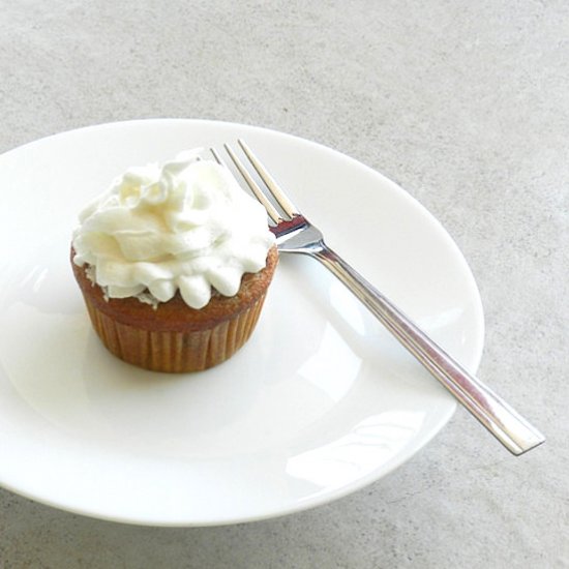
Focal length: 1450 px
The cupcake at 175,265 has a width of 7.0 centimetres.
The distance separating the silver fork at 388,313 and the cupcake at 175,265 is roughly 7.8 centimetres.
